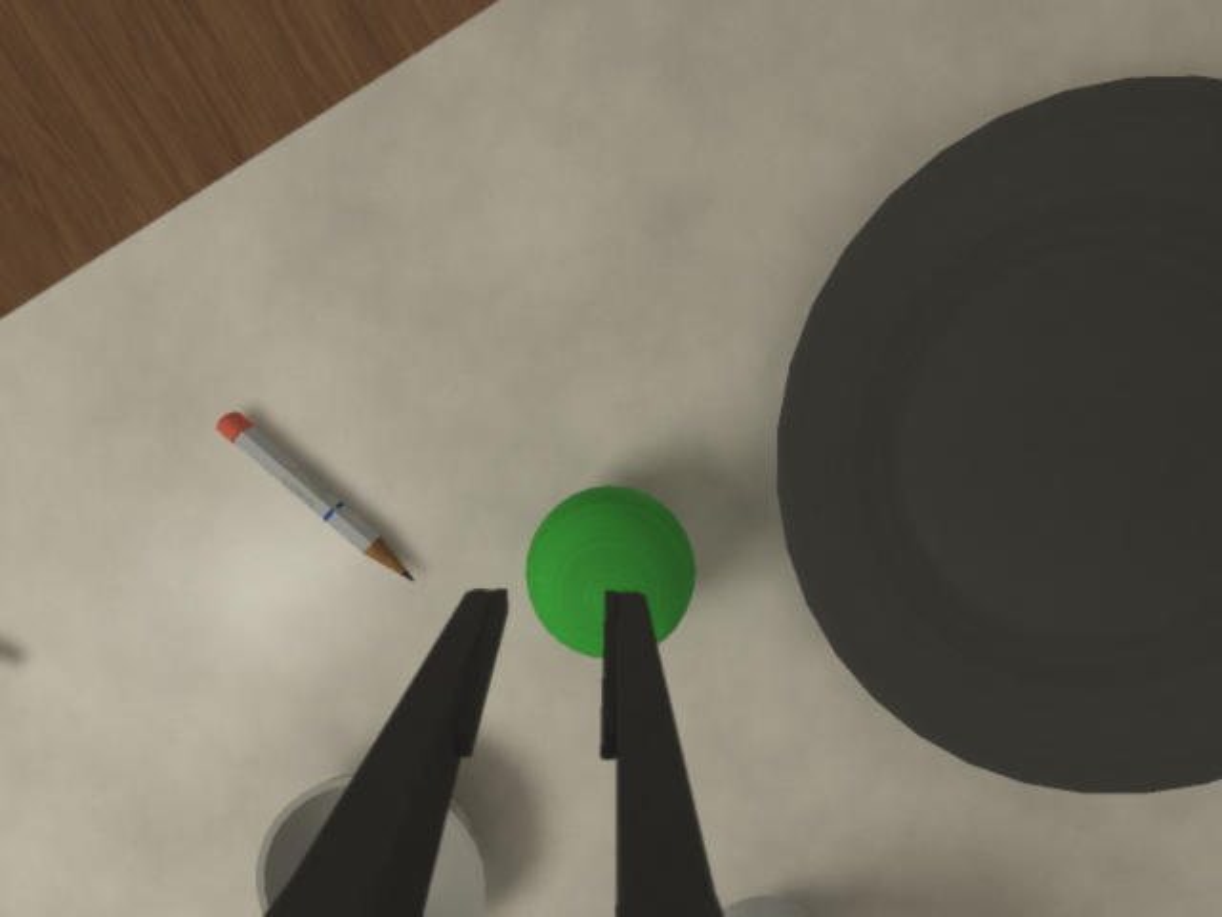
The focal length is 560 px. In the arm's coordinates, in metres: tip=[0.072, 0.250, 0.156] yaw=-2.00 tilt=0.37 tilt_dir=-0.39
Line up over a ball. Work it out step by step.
Ball: at (608, 556)
Where the gripper would land: (583, 524)
Offset right in the picture: about 0.008 m
Offset up in the picture: about -0.008 m
Picture right, in the arm's axes = (cos(yaw), sin(yaw)) = (cos(-2.00), sin(-2.00)) = (-0.416, -0.909)
Picture up, in the arm's axes = (-sin(yaw), cos(yaw)) = (0.909, -0.416)
Move = offset right * picture right + offset up * picture up = 0.008 * (-0.416, -0.909) + (-0.008) * (0.909, -0.416) = (-0.011, -0.004) m
Goal = tip + move = (0.072, 0.250) + (-0.011, -0.004) = (0.061, 0.246) m
Length of the move = sqrt((-0.011)^2 + (-0.004)^2) = 0.012 m
Lined up to begin with (within 0.02 m)? 0.012 < 0.02, so yes
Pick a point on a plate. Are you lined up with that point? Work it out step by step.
Plate: at (1030, 444)
Where the gripper would land: (583, 524)
Offset right in the picture: about 0.162 m
Offset up in the picture: about 0.025 m
Picture right, in the arm's axes = (cos(yaw), sin(yaw)) = (cos(-2.00), sin(-2.00)) = (-0.416, -0.909)
Picture up, in the arm's axes = (-sin(yaw), cos(yaw)) = (0.909, -0.416)
Move = offset right * picture right + offset up * picture up = 0.162 * (-0.416, -0.909) + 0.025 * (0.909, -0.416) = (-0.045, -0.158) m
Goal = tip + move = (0.072, 0.250) + (-0.045, -0.158) = (0.027, 0.092) m
Length of the move = sqrt((-0.045)^2 + (-0.158)^2) = 0.164 m
Lined up (within 0.02 m)? 0.164 >= 0.02, so no
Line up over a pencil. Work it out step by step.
Pencil: at (308, 490)
Where the gripper would land: (583, 524)
Offset right in the picture: about -0.105 m
Offset up in the picture: about 0.003 m
Picture right, in the arm's axes = (cos(yaw), sin(yaw)) = (cos(-2.00), sin(-2.00)) = (-0.416, -0.909)
Picture up, in the arm's axes = (-sin(yaw), cos(yaw)) = (0.909, -0.416)
Move = offset right * picture right + offset up * picture up = -0.105 * (-0.416, -0.909) + 0.003 * (0.909, -0.416) = (0.046, 0.094) m
Goal = tip + move = (0.072, 0.250) + (0.046, 0.094) = (0.118, 0.344) m
Length of the move = sqrt(0.046^2 + 0.094^2) = 0.105 m
Lined up to begin with (within 0.02 m)? 0.105 >= 0.02, so no
